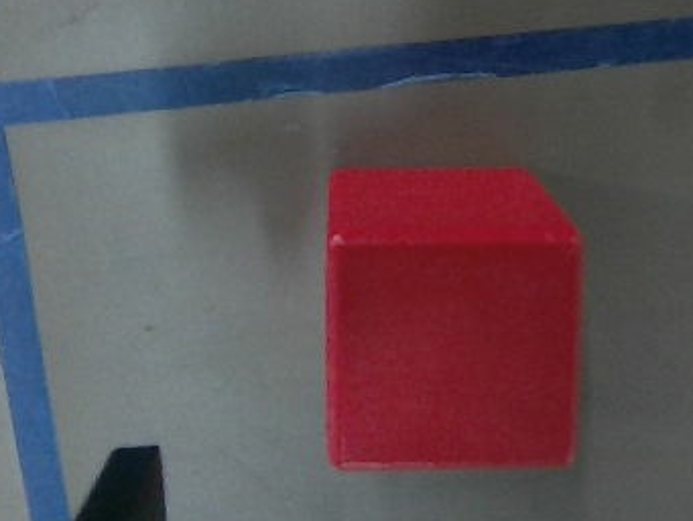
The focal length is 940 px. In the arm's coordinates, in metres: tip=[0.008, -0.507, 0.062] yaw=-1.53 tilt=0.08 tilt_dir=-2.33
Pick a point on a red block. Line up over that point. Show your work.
Red block: pixel (454, 267)
Going straight down, the gripper lands at: (431, 406)
Error right in the image ≈ 0.005 m
Error up in the image ≈ 0.028 m
Image right, in the arm's axes = (cos(yaw), sin(yaw)) = (cos(-1.53), sin(-1.53)) = (0.041, -0.999)
Image up, in the arm's axes = (-sin(yaw), cos(yaw)) = (0.999, 0.041)
Move = error right × image right + error up × image up = 0.005 × (0.041, -0.999) + 0.028 × (0.999, 0.041) = (0.028, -0.004) m
New position = tip + move = (0.008, -0.507) + (0.028, -0.004) = (0.036, -0.511) m
Length of the move = √(0.028² + (-0.004)²) = 0.028 m
Lined up to begin with (within 0.02 m)? 0.028 ≥ 0.02, so no
